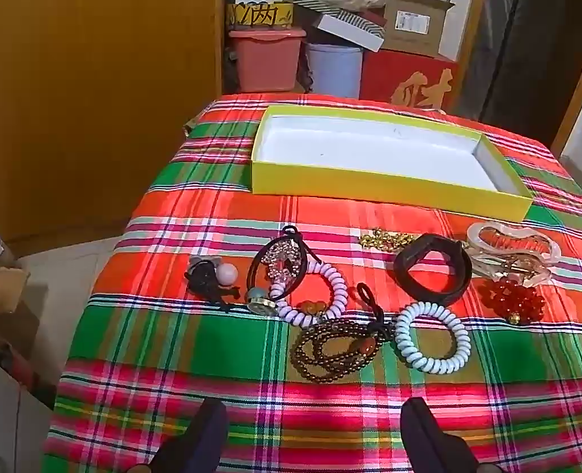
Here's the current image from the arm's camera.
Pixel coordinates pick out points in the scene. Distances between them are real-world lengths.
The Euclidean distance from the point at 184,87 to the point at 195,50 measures 0.097 meters.
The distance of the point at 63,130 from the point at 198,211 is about 0.723 meters.
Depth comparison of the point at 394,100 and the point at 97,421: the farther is the point at 394,100.
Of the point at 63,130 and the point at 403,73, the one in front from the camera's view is the point at 63,130.
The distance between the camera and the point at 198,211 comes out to 0.297 meters.
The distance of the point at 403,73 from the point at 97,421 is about 1.338 meters.
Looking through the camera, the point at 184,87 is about 0.757 meters away.
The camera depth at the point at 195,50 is 0.701 meters.
